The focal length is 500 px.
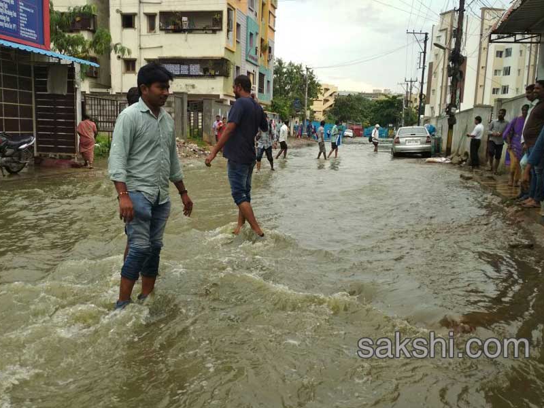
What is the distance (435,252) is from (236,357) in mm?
3472

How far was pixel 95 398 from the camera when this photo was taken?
252 centimetres

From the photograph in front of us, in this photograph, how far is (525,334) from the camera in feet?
11.4

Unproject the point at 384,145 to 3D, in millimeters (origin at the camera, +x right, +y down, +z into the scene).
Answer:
(9009, -4658, 40328)

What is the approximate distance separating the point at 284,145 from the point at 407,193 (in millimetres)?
9988

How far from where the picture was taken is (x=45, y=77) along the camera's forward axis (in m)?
12.8

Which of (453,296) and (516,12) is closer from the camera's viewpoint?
(453,296)

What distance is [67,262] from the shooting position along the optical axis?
4.87m

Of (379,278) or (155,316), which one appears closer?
(155,316)

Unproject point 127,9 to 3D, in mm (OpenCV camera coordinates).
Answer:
(-8928, -11991, 30696)

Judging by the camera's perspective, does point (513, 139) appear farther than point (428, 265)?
Yes

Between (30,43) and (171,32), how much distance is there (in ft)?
64.6

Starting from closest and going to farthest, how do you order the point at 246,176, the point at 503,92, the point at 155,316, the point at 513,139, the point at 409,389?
the point at 409,389 → the point at 155,316 → the point at 246,176 → the point at 513,139 → the point at 503,92

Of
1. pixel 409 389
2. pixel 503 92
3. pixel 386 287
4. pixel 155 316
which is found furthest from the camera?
pixel 503 92

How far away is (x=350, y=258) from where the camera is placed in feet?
17.9

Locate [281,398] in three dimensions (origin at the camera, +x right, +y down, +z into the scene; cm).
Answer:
(5, 101, 260)

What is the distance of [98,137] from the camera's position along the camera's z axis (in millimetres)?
18240

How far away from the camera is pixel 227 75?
101 feet

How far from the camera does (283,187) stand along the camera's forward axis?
37.4 ft

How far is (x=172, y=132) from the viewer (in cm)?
379

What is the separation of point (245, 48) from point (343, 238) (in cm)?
3073

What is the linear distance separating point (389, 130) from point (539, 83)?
71.6m

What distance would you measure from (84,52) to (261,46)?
2345 centimetres
